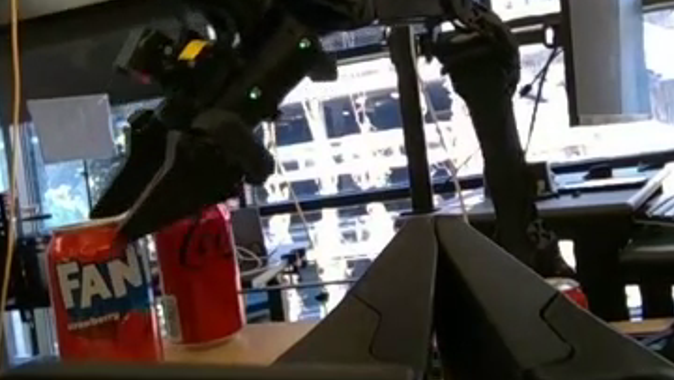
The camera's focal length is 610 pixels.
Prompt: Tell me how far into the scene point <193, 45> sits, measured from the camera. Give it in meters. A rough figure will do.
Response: 0.43 m

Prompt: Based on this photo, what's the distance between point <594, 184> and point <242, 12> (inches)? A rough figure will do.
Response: 41 in

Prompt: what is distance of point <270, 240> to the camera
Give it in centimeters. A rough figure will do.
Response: 252 cm

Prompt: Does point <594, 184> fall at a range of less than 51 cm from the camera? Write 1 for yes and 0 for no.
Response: 0

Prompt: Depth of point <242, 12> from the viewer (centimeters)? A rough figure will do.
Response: 44 cm

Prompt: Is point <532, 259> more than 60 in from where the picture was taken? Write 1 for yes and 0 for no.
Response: 0

